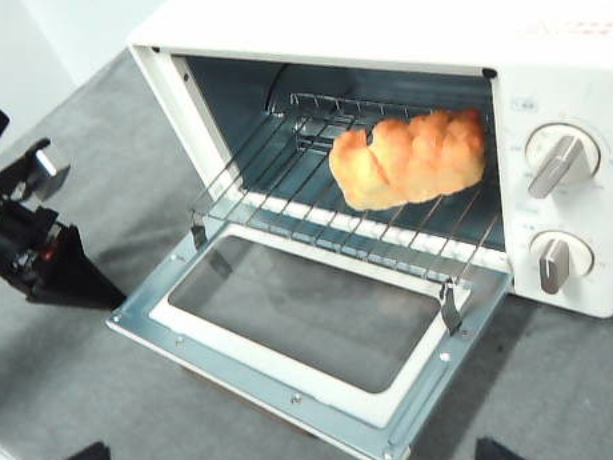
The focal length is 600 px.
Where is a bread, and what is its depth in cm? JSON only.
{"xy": [428, 158], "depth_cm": 40.0}
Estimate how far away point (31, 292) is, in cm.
49.4
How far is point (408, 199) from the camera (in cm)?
42.9
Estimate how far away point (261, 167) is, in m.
0.577
